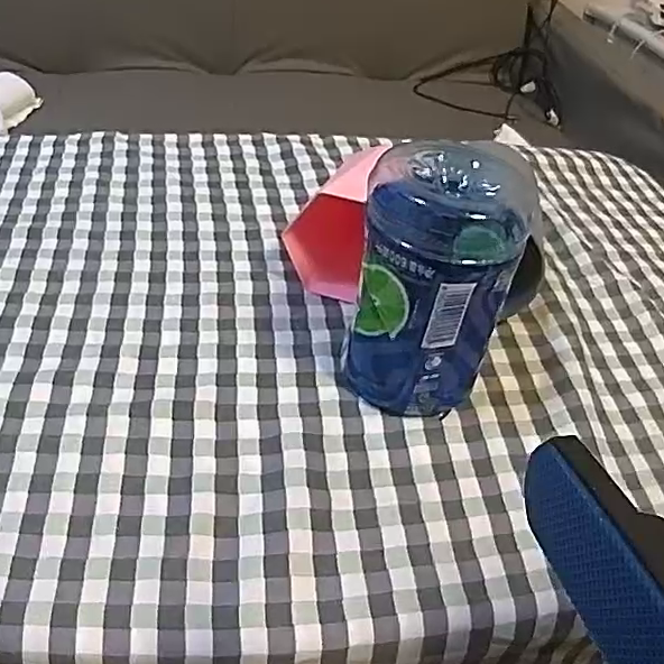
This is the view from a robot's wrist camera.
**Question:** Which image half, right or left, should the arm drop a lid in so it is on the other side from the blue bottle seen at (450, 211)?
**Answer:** left

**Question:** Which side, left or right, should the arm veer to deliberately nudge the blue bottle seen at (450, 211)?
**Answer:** right

